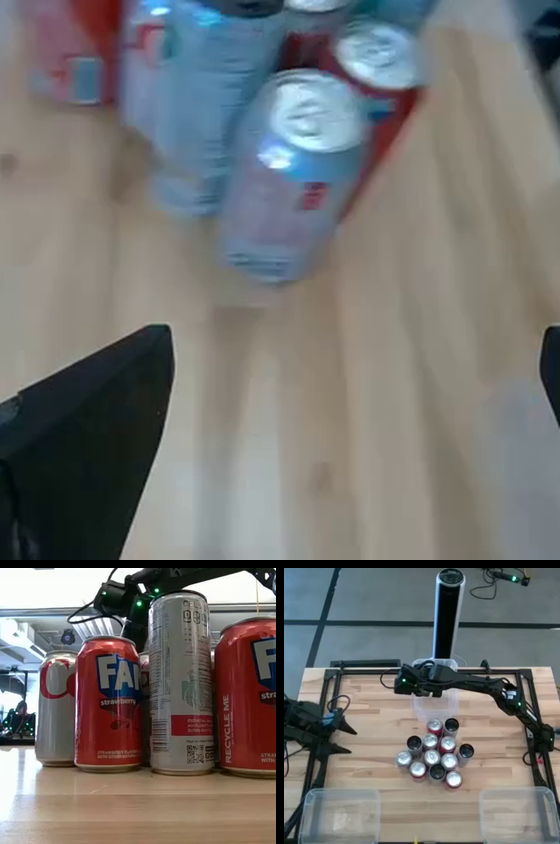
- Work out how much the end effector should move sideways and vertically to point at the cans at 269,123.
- The planar move that aligns the end effector with the cans at 269,123 is 0.03 metres left and 0.02 metres up.
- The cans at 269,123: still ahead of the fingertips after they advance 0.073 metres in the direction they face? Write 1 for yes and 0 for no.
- 1
